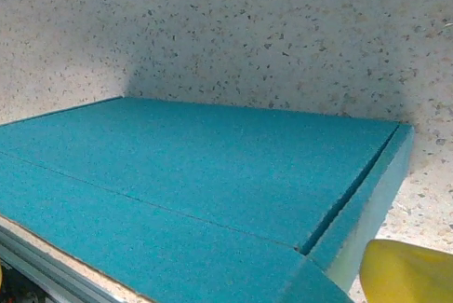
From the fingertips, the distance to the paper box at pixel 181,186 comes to 27 mm.
